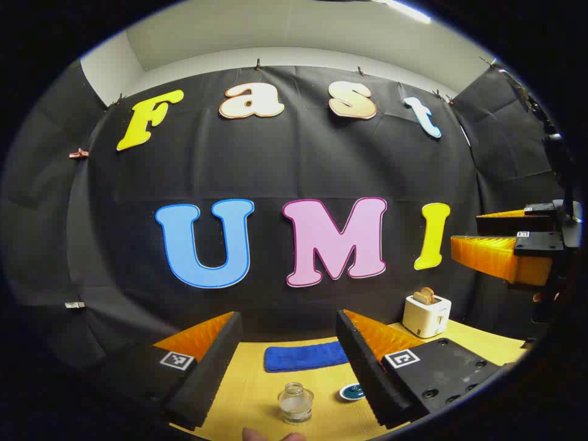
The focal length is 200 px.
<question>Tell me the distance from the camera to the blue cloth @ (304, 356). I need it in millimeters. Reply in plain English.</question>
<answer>I'd estimate 552 mm.</answer>
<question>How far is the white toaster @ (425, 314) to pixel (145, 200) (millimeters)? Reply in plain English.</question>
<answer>Somewhere around 1102 mm.</answer>
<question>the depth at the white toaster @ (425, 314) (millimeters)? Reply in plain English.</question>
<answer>I'd say 521 mm.</answer>
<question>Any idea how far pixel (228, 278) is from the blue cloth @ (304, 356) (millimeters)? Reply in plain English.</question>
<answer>That's roughly 427 mm.</answer>
